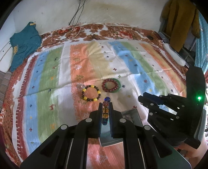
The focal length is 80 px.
(1) Tell me how far into the scene pixel (88,99) sits, measured from the camera. A rough figure will do.
Solution: 31 centimetres
(2) Tell me how far into the scene the metal tin near (131,114) sits, measured from the camera. A rough figure will do.
Solution: 27 centimetres
(3) I'd like the distance from the camera to pixel (44,72). A rough figure will do.
Solution: 35 centimetres
(4) I'm trying to figure out how much farther back pixel (152,28) is than pixel (99,58). Any idea? A rough figure will do.
Solution: 40 centimetres
(5) Looking at this photo, what's the depth of pixel (101,58)? A rough figure will do.
Solution: 46 centimetres
(6) In this picture, how far from the camera is pixel (110,73)? A rough figure will do.
Solution: 39 centimetres
(7) What is the distance between the camera and pixel (95,59)? A rough figure will do.
Solution: 45 centimetres
(8) Could you tell me how far apart the metal tin near (131,114) and pixel (110,73) really are? A rough figure will do.
Solution: 22 centimetres
